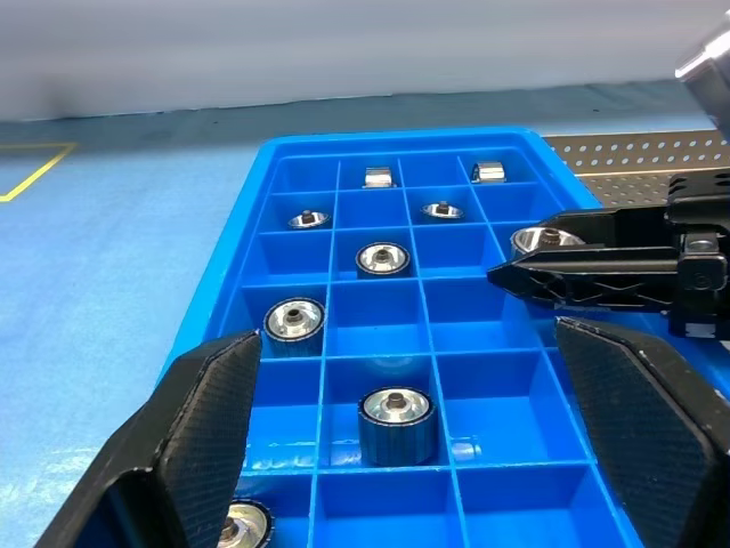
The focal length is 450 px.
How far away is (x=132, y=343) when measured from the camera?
0.285 meters

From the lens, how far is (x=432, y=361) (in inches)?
8.02

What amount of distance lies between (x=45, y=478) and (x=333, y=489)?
0.151 metres

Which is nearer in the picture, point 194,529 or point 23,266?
point 194,529

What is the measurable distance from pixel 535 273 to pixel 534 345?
3.9cm

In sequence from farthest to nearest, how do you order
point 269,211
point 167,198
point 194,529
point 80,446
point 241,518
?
point 167,198, point 269,211, point 80,446, point 241,518, point 194,529

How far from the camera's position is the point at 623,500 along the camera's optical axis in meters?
0.079

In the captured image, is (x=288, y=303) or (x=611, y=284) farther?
(x=288, y=303)

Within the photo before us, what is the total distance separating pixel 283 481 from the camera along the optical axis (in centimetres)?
16.3

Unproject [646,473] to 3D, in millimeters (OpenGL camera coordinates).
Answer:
(46, -32, -73)

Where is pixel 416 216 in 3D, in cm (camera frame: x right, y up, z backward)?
(3.6, 4.3, -32.2)

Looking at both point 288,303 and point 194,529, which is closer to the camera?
point 194,529

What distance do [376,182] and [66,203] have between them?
0.318 metres

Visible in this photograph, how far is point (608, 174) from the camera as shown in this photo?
0.449 meters

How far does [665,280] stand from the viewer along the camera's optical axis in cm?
17.8

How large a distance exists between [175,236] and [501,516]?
32.7 cm

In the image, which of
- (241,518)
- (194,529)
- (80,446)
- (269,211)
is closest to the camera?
(194,529)

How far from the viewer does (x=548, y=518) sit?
0.170 metres

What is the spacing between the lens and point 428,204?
32.2cm

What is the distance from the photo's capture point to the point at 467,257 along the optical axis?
0.978 feet

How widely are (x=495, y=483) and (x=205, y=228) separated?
0.316 metres

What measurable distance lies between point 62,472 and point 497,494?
0.203 m

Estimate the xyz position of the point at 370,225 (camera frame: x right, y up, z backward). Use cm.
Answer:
(0.3, 3.7, -32.8)
